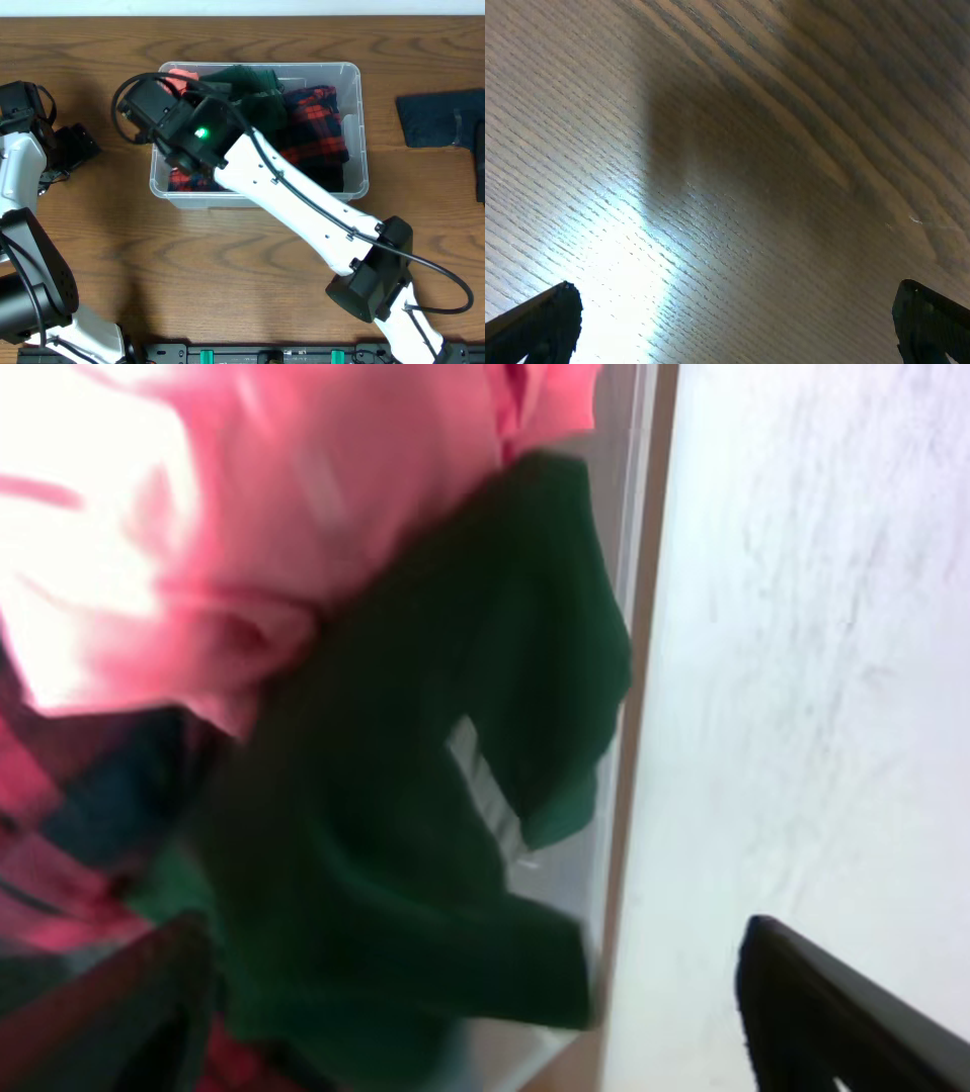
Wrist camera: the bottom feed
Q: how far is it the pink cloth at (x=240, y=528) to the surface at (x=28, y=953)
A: 12.7 cm.
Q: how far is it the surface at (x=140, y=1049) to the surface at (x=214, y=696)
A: 10.2 cm.
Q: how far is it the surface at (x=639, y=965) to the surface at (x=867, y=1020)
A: 69.5 cm.
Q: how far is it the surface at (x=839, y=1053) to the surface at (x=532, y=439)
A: 17.7 cm.
